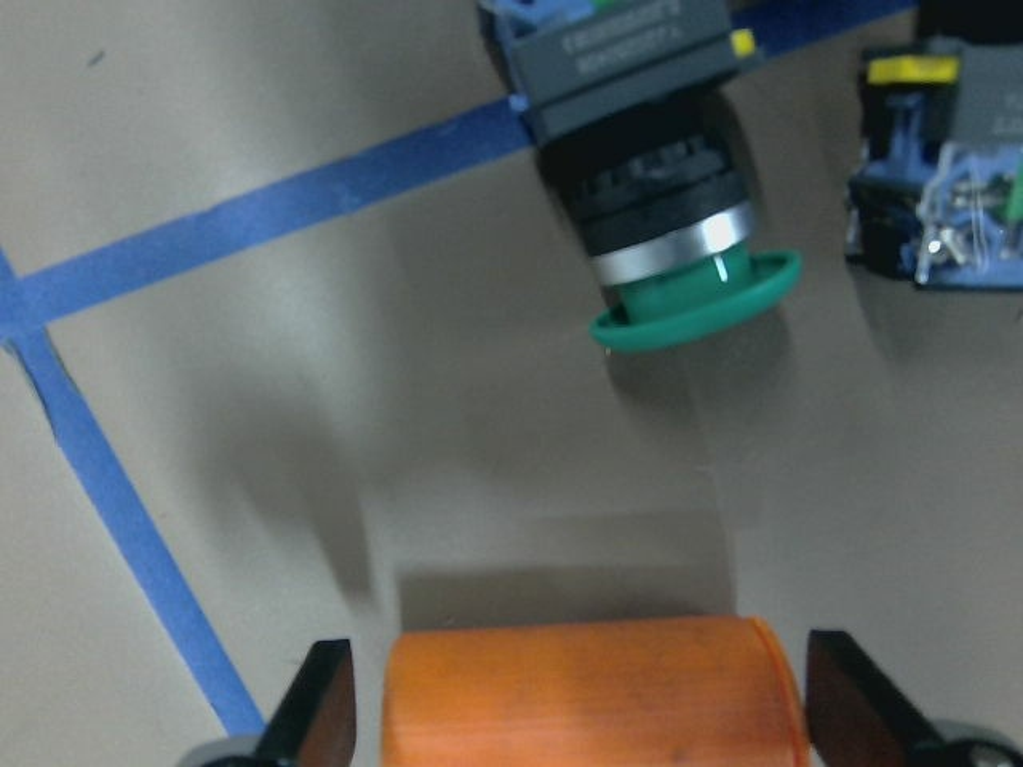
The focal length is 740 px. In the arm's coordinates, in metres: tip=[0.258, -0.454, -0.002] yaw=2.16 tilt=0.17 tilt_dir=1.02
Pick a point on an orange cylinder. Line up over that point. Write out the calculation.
Orange cylinder: at (592, 695)
Where the gripper would land: (573, 652)
Offset right in the picture ~ 0.002 m
Offset up in the picture ~ 0.002 m
Picture right, in the arm's axes = (cos(yaw), sin(yaw)) = (cos(2.16), sin(2.16)) = (-0.556, 0.831)
Picture up, in the arm's axes = (-sin(yaw), cos(yaw)) = (-0.831, -0.556)
Move = offset right * picture right + offset up * picture up = 0.002 * (-0.556, 0.831) + 0.002 * (-0.831, -0.556) = (-0.003, 0.001) m
Goal = tip + move = (0.258, -0.454) + (-0.003, 0.001) = (0.255, -0.453) m
Distance to move = sqrt((-0.003)**2 + 0.001**2) = 0.003 m
Lined up already (within 0.02 m)? 0.003 < 0.02, so yes
